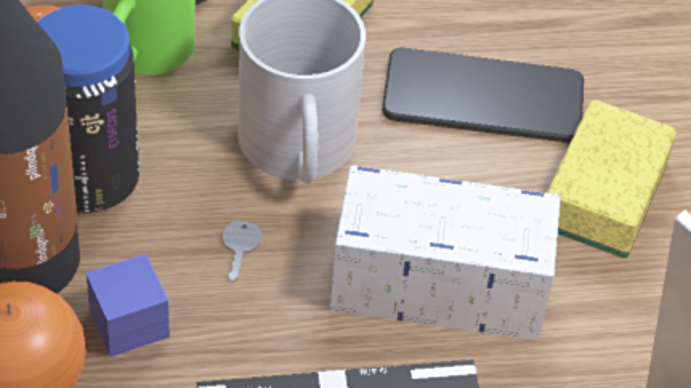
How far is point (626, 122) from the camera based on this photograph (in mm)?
1258

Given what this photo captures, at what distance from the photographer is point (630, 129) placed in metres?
1.254

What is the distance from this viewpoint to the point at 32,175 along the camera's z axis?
1.085 m

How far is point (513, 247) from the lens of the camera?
113.7 cm

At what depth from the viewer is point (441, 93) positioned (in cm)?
130.8

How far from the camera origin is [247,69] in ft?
3.938

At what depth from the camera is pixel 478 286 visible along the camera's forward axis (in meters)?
1.144

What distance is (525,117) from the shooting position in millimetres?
1297

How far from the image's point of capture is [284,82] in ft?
3.880
